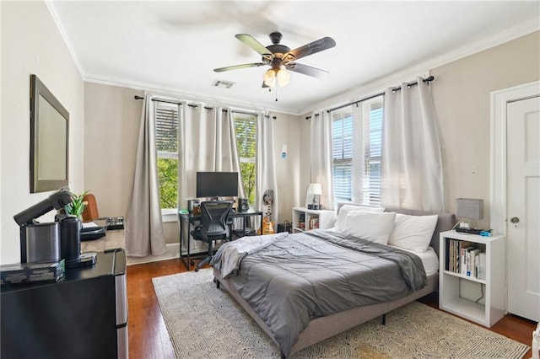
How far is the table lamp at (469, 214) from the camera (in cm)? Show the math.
Edge pixels: (469, 198), (469, 227)
True size ≈ 28.8 cm
Size in pixels = 227 - 198 = 29 px
Focal length ≈ 260 px
Depth = focal length · true size / size in pixels = 260 · 28.8 / 29 = 258.2 cm
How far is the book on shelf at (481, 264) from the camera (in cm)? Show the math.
Edge pixels: (483, 252), (481, 279)
True size ≈ 25.3 cm
Size in pixels = √((483 - 481)² + (279 - 252)²) = 27 px
Depth = focal length · true size / size in pixels = 260 · 25.3 / 27 = 243.6 cm
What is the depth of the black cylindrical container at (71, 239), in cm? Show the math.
Edge pixels: (69, 215), (71, 261)
True size ≈ 22.1 cm
Size in pixels = √((71 - 69)² + (261 - 215)²) = 46 px
Depth = focal length · true size / size in pixels = 260 · 22.1 / 46 = 124.9 cm
